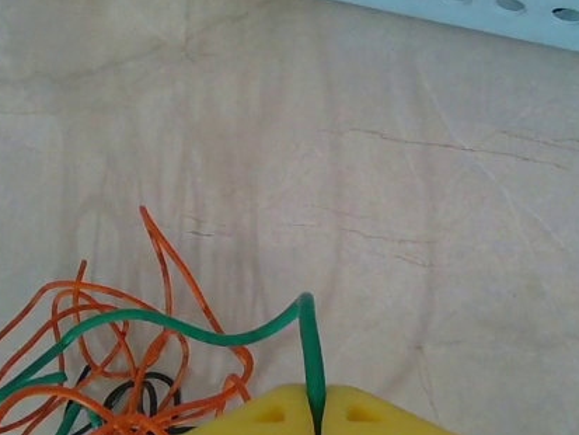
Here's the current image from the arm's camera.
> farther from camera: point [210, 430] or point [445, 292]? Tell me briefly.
In this photo, of point [210, 430] and point [445, 292], the more distant one is point [445, 292].
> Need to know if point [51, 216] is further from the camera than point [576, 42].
Yes
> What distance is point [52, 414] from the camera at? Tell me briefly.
Looking through the camera, point [52, 414] is about 19.1 cm away.
